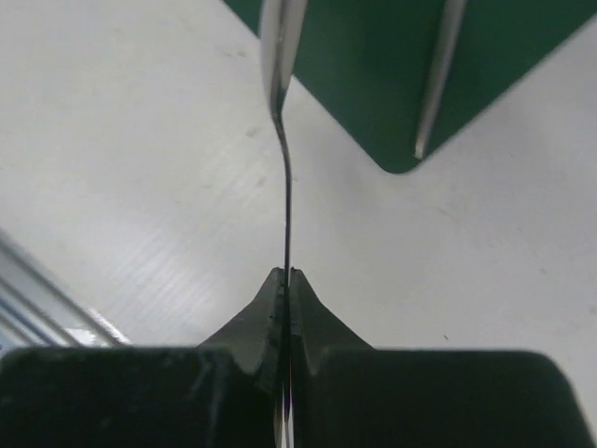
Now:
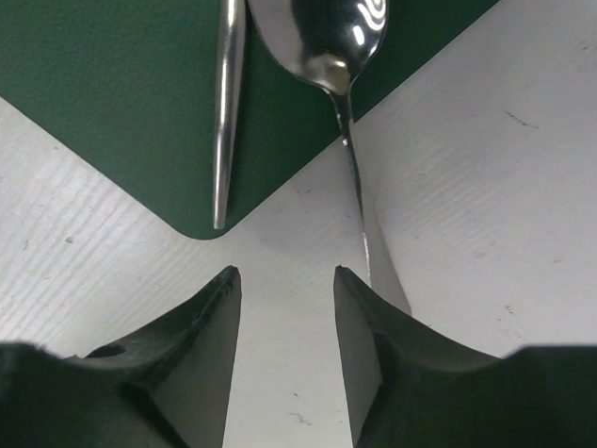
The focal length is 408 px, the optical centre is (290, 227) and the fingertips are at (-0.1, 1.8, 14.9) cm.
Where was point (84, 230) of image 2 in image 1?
[309, 169]
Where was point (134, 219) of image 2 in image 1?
[350, 159]
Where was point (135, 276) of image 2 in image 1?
[335, 211]
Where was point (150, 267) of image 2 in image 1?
[349, 202]
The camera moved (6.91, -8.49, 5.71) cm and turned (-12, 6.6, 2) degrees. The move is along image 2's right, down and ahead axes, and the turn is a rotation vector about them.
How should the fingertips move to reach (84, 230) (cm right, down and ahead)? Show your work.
Same point in image 1: (309, 169)
Lens distortion: small
With the camera's turn undone = (309, 169) rotated by (12, -6.6, -2) degrees = (258, 78)
Disparity in x = 258 - 84 = 174 px
Pixels from centre = 258 - 290 = -32 px
Depth = (focal length * move right - pixels from centre * move ahead) / disparity = (408 * 6.91 - (-32) * 5.71) / 174 = (2819.28 - (-182.72)) / 174 = 3002 / 174 = 17.3 cm
Right of the camera = (x - centre x) * depth / focal length = (84 - 290) * 17.3 / 408 = -8.7 cm
Down from the camera = (y - centre y) * depth / focal length = (230 - 227) * 17.3 / 408 = 0.1 cm
From the fingertips = (right, down, depth) - fingertips = (-8.7, 0.1, 17.3) - (-0.1, 1.8, 14.9) = (-8.6, -1.7, 2.4) cm
Between the fingers? no
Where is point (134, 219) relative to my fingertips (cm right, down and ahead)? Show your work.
Same point in image 1: (350, 159)
Lens distortion: small
With the camera's turn undone = (350, 159) rotated by (12, -6.6, -2) degrees = (301, 66)
Disparity in x = 301 - 134 = 167 px
Pixels from centre = 301 - 290 = 11 px
Depth = (focal length * move right - pixels from centre * move ahead) / disparity = (408 * 6.91 - 11 * 5.71) / 167 = (2819.28 - 62.81) / 167 = 2756.47 / 167 = 16.5 cm
Right of the camera = (x - centre x) * depth / focal length = (134 - 290) * 16.5 / 408 = -6.3 cm
Down from the camera = (y - centre y) * depth / focal length = (219 - 227) * 16.5 / 408 = -0.3 cm
From the fingertips = (right, down, depth) - fingertips = (-6.3, -0.3, 16.5) - (-0.1, 1.8, 14.9) = (-6.2, -2.1, 1.6) cm
Between the fingers? no
